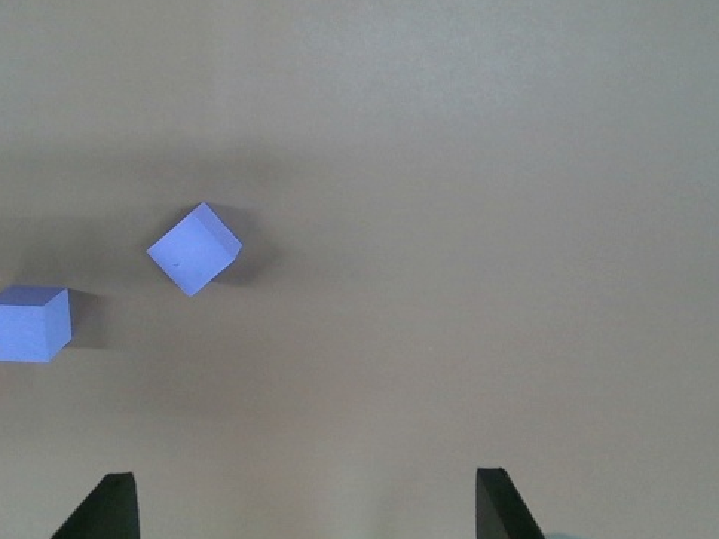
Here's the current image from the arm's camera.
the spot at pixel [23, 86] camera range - 54.5 centimeters
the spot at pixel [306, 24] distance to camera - 54.5 centimeters
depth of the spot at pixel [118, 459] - 66.7 centimeters
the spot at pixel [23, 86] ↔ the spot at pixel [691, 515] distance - 91.3 centimeters
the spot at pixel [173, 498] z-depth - 68.6 centimeters
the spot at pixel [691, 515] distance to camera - 73.2 centimeters
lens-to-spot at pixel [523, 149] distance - 59.0 centimeters
